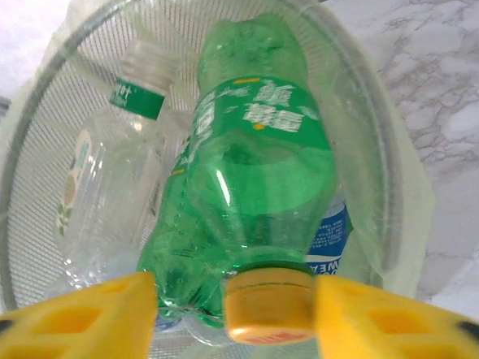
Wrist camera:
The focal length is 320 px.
Input: I'd like to know the vertical offset, gripper frame, from my fingers' line to the green bottle at pixel <261, 183>. (Unit: metres) No need to be exact. Number only. Use signs: + is down.
Output: -0.02
Input: For the TCP to reach the yellow cap, what translation is needed in the TCP frame? (Unit: metres) No need to be exact. Number only. Count left and down and forward as positive.
Output: -0.01, +0.00, +0.00
Input: Give the along-axis distance from the fingertip plane to the green bottle at pixel <261, 183>. (Unit: metres) No need to be exact. Number only.
Output: 0.03
